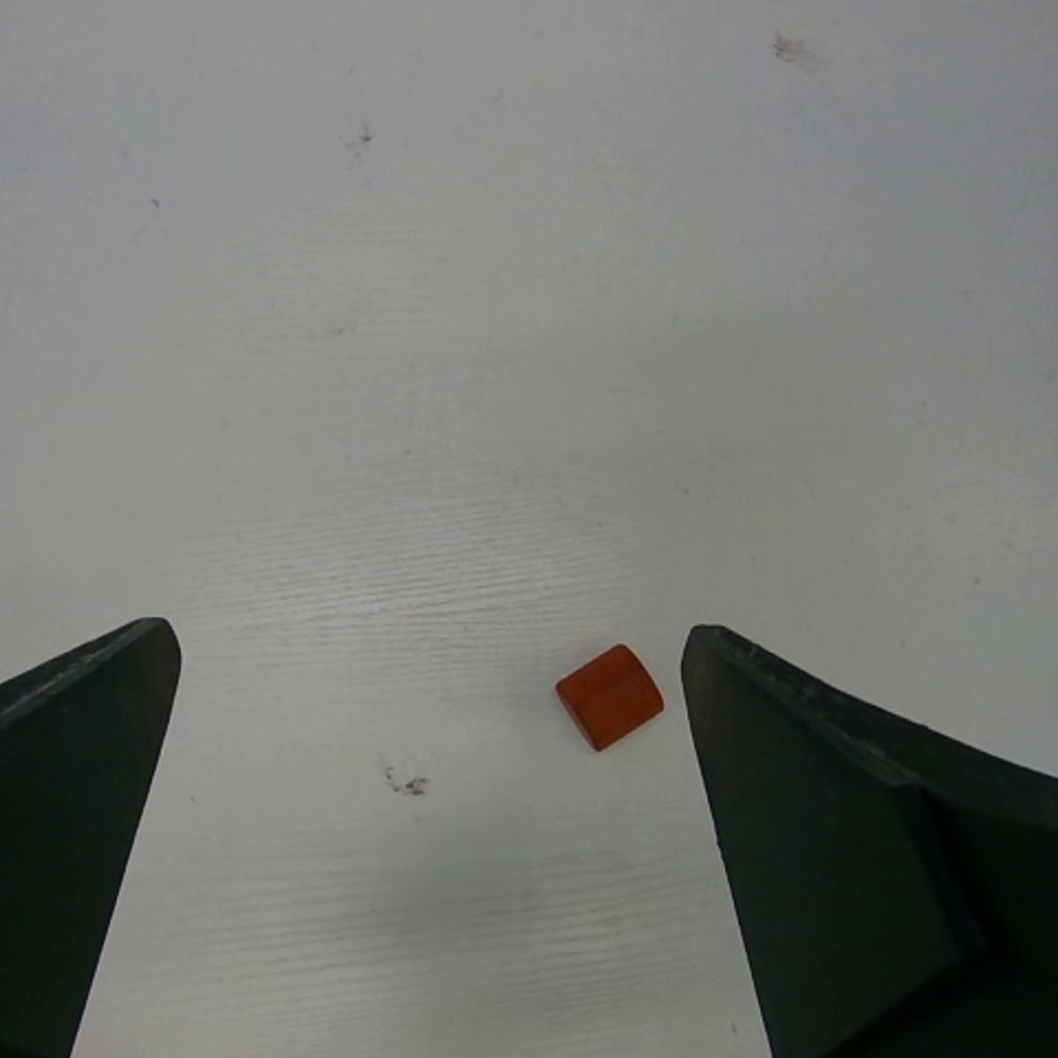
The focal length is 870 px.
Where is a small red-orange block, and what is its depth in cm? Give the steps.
Location: (609, 695)
Edges: (576, 718), (646, 674)
Apparent span = √((646 - 576)² + (718 - 674)²) = 83 px
Real span ≈ 3.0 cm
Distance = focal length × real span / apparent span = 870 × 3.0 / 83 = 31.4 cm
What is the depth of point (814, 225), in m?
0.360
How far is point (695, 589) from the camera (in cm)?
33.3
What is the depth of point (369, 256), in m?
0.361
